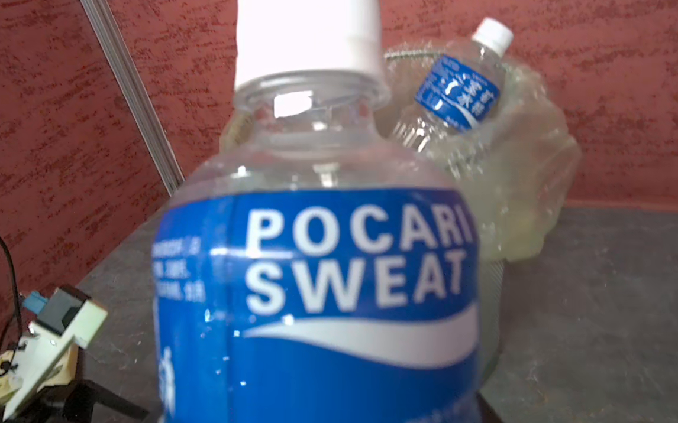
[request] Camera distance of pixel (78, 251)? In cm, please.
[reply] Roughly 78.3cm.
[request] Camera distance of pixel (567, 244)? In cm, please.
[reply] Roughly 56.7cm.
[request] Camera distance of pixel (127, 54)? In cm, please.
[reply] Roughly 80.1cm.
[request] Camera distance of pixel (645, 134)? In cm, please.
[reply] Roughly 55.0cm.
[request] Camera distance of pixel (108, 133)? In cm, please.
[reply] Roughly 81.2cm.
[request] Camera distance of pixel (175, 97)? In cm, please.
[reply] Roughly 83.0cm.
